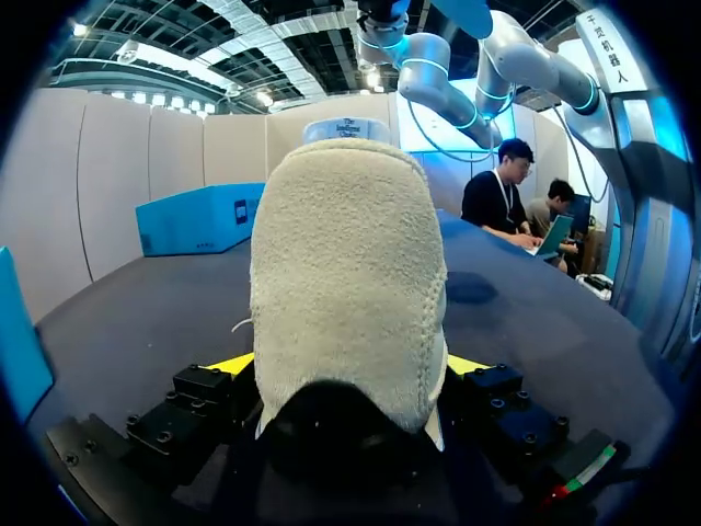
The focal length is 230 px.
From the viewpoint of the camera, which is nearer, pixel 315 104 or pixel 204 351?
pixel 204 351

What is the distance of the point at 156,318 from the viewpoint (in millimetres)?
191

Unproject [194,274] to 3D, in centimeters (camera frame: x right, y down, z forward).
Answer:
(-25.1, 1.0, 31.8)

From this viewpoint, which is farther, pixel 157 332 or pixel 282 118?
pixel 282 118

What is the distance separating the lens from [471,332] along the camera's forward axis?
0.561ft

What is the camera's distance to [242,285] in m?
0.277

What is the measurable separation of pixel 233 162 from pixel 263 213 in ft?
9.247

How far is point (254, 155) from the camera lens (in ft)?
7.869

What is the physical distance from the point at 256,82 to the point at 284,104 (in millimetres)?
968

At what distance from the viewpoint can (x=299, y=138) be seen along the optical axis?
2.334 metres

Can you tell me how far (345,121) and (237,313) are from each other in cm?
20.8

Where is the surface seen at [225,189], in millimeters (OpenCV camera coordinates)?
(-264, -170, 427)

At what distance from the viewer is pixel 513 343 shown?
148 mm

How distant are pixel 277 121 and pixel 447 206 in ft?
7.215

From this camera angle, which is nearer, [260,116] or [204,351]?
[204,351]

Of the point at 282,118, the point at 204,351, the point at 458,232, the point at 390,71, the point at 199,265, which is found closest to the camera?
the point at 204,351

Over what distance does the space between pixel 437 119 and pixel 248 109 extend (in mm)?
5197

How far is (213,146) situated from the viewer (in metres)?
2.001

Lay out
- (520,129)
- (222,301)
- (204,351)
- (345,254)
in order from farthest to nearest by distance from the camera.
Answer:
(520,129) > (222,301) > (204,351) > (345,254)

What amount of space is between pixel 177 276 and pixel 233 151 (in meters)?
2.551

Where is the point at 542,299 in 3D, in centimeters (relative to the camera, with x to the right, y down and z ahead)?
(23.3, 3.8, 20.4)

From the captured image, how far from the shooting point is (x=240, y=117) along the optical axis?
2.103 meters

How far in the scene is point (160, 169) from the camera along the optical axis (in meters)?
1.458
